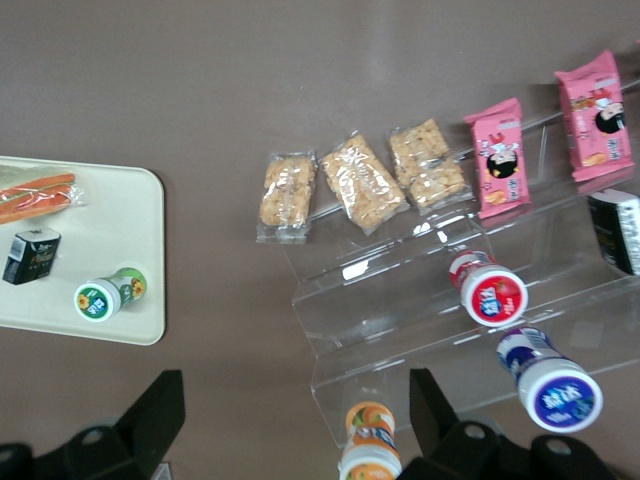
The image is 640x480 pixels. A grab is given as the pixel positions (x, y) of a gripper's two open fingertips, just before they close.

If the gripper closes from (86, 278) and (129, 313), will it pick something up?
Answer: Yes

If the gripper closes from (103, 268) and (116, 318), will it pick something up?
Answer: Yes

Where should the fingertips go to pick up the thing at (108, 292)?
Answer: [[94, 270], [122, 318]]

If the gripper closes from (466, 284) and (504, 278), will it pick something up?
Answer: No

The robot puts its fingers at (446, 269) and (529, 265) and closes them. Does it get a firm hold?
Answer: Yes

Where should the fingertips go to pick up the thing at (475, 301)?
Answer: [[455, 312], [518, 263]]

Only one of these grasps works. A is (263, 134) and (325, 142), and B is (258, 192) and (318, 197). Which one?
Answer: B

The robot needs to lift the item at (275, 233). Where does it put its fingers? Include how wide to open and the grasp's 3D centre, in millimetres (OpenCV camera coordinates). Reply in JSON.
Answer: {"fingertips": [[257, 194], [319, 200]], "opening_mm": 83, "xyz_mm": [-47, -56, 505]}

